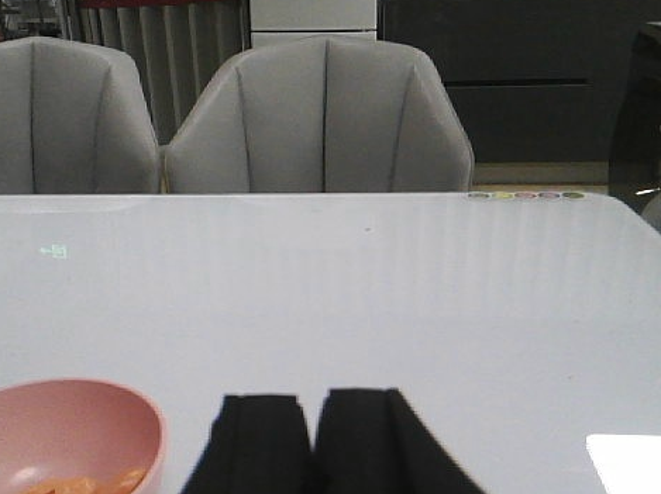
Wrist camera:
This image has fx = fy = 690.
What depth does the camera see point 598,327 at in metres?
0.562

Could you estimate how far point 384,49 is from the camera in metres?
1.154

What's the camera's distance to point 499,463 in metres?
0.409

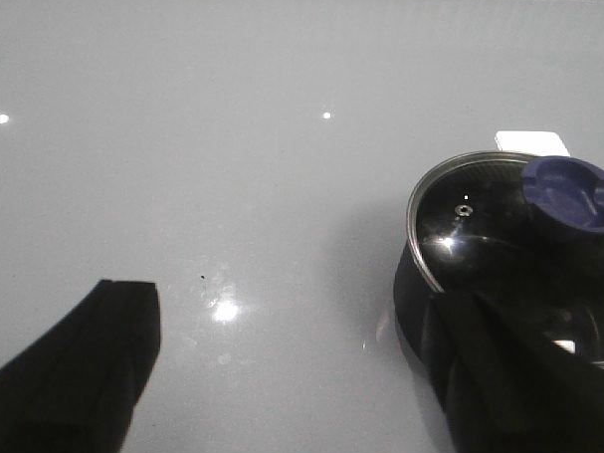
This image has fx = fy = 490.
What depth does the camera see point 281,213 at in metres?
0.445

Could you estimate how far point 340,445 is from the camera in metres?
0.322

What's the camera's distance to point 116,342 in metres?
0.085

